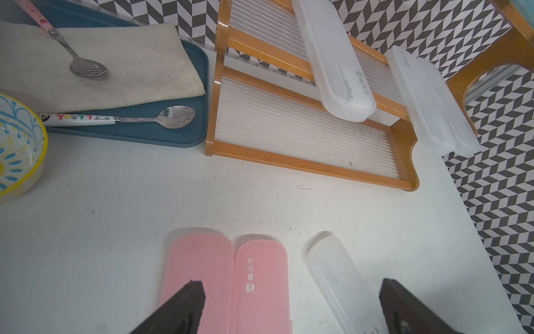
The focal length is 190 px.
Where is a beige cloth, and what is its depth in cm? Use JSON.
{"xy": [141, 53], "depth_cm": 30.6}
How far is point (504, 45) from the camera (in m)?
0.34
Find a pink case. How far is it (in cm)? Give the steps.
Location: (243, 307)
Opposite edges: (163, 283), (288, 283)
Apparent span = 288 − 163 = 125 px
Real span ≈ 15.9 cm
Depth = focal length × real span ÷ apparent span = 190 × 15.9 ÷ 125 = 24.2 cm
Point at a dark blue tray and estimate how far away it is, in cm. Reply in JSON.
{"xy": [64, 13], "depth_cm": 29.4}
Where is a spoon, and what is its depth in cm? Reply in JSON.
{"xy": [88, 68], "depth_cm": 25.8}
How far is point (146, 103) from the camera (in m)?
0.29
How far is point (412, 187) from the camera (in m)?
0.47
